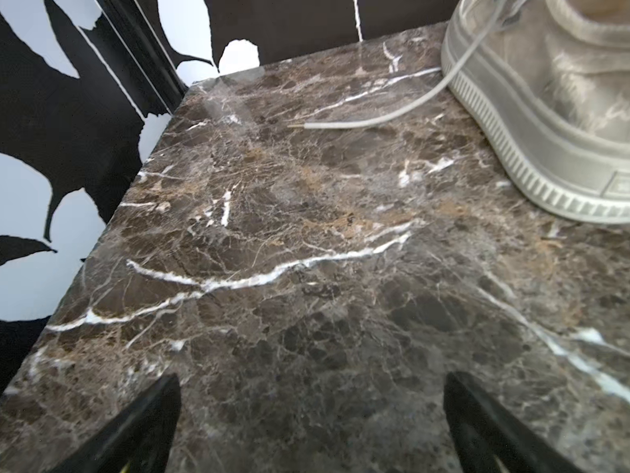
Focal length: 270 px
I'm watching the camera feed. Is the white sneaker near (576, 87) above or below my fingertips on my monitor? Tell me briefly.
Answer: In the shot, the white sneaker near (576, 87) is above the fingertips.
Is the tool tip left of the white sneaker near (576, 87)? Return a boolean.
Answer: true
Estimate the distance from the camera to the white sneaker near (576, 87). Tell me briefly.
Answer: Roughly 12.9 centimetres from the viewpoint.
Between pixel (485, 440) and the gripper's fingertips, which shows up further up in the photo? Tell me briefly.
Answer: The gripper's fingertips are further up in the photo.
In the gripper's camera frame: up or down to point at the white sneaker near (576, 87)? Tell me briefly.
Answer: Up.
